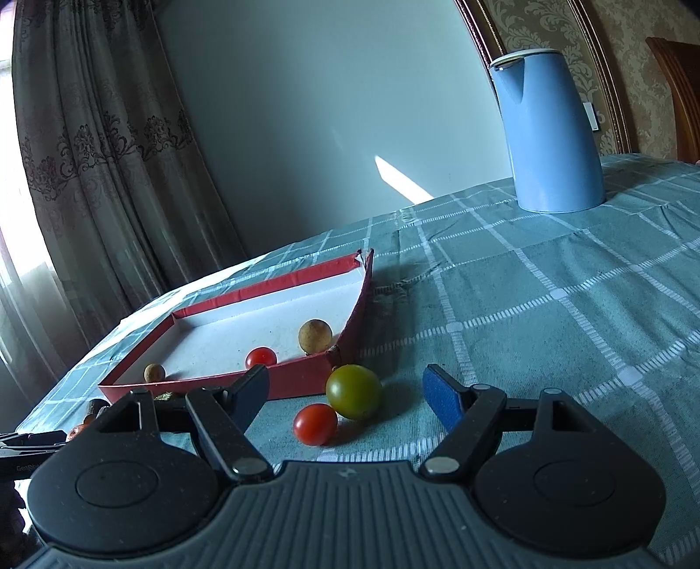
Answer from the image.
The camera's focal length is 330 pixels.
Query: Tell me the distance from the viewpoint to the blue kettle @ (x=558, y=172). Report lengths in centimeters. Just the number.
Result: 34.7
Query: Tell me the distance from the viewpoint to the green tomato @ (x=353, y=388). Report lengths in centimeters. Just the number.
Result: 18.3
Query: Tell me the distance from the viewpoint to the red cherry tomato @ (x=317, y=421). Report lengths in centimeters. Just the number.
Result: 17.8
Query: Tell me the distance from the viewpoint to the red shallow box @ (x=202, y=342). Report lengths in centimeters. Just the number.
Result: 39.1
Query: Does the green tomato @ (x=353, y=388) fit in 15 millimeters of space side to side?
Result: no
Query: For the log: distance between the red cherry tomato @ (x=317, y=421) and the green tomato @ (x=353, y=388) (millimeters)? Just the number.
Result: 29
